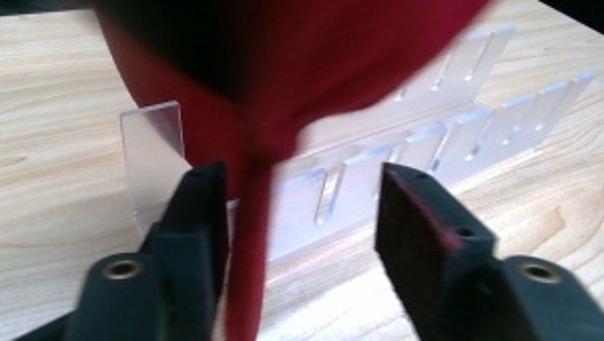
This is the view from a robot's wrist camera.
From where the picture was taken, the point at (582, 45) is about 52 cm away.
From where the picture was taken, the point at (560, 135) is about 37 cm away.
From where the picture was taken, the point at (530, 215) is about 29 cm away.
